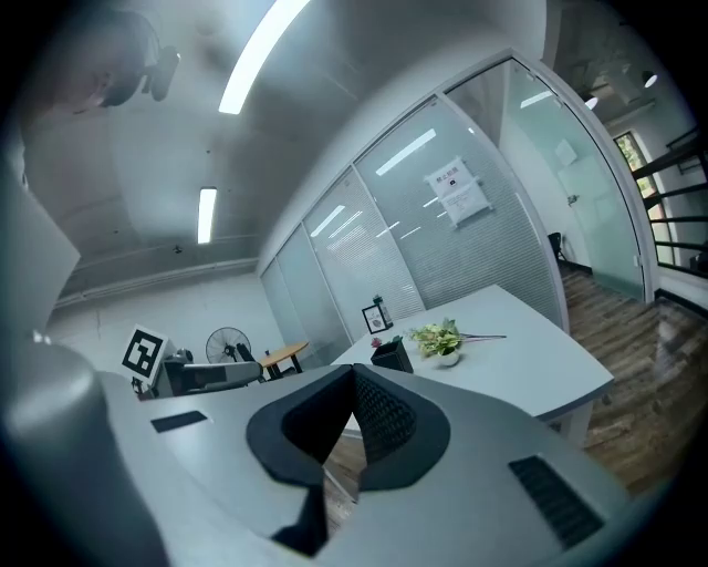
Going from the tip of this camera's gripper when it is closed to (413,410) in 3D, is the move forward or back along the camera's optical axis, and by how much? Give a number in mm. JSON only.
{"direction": "back", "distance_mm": 51}

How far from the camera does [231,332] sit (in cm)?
257.8

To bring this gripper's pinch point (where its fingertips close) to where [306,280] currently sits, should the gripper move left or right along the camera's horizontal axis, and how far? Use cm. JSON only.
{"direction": "left", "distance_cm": 73.9}

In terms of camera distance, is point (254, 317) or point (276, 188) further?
point (254, 317)

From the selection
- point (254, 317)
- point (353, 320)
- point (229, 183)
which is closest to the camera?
point (353, 320)

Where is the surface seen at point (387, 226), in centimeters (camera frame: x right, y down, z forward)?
(33.0, -54.5, 156.6)

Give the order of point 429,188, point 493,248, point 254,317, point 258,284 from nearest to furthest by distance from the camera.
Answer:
point 493,248, point 429,188, point 254,317, point 258,284

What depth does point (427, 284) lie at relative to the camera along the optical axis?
56.19 inches

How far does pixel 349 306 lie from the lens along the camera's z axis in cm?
210.0

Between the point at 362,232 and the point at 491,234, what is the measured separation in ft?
4.00

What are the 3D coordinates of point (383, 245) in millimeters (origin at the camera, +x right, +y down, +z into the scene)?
(295, -370, 1635)

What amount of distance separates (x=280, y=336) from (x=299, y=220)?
2.73 meters

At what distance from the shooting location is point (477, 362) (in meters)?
0.37

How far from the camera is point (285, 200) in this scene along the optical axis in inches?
101.50

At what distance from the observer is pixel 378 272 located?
1.73 metres

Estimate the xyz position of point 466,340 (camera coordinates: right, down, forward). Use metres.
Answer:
(0.395, 0.205, 0.504)

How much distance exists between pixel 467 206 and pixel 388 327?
1.12m

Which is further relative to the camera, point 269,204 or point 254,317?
point 254,317

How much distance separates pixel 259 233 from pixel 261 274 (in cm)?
98.4

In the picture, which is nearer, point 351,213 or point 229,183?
point 351,213

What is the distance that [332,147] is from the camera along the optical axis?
5.900 ft

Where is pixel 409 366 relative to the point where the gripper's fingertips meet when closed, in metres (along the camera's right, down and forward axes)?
(0.179, 0.205, 0.361)

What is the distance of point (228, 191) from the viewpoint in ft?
8.03

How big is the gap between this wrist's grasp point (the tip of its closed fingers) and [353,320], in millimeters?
2038

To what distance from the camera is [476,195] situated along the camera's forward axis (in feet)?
3.35

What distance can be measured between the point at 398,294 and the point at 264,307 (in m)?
3.41

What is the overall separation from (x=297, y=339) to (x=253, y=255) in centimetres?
241.7
